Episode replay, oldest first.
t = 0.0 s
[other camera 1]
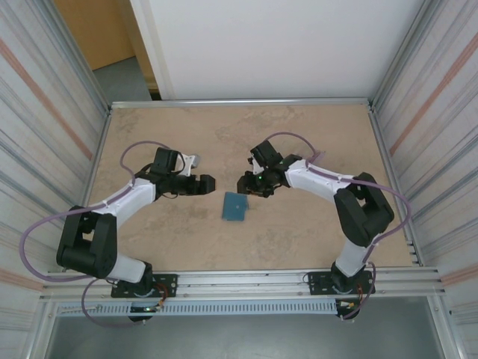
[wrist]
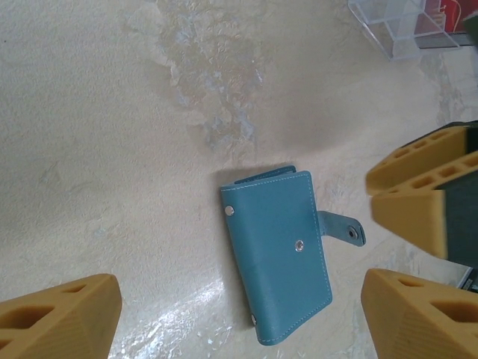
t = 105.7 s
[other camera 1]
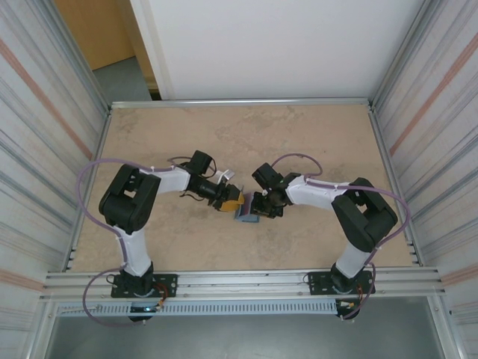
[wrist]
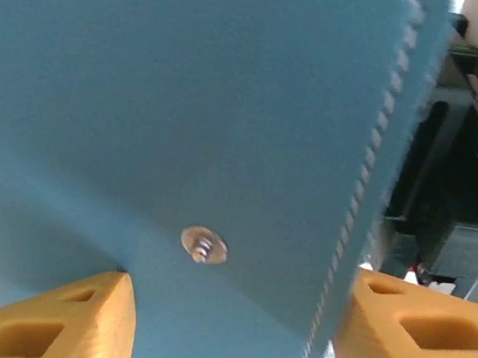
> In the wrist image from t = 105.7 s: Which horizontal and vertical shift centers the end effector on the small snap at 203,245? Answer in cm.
0.4 centimeters to the left, then 1.7 centimeters up
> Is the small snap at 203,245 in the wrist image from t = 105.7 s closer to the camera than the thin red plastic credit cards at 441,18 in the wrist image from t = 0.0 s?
Yep
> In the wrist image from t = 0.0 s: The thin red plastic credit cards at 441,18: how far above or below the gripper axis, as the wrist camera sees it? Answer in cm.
8.8 centimeters up
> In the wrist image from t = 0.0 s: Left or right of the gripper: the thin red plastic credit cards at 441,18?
Right
